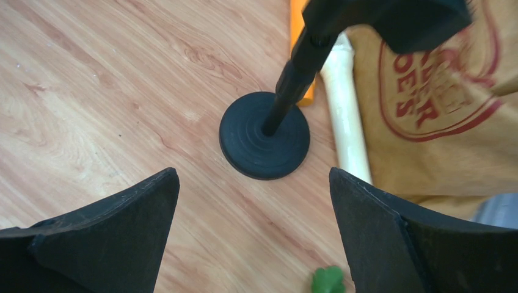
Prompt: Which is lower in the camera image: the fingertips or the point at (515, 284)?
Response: the point at (515, 284)

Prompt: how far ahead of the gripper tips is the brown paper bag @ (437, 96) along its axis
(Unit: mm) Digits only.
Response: 85

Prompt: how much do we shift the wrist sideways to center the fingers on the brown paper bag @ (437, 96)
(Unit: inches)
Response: right 6.0

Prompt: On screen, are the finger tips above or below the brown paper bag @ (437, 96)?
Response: below

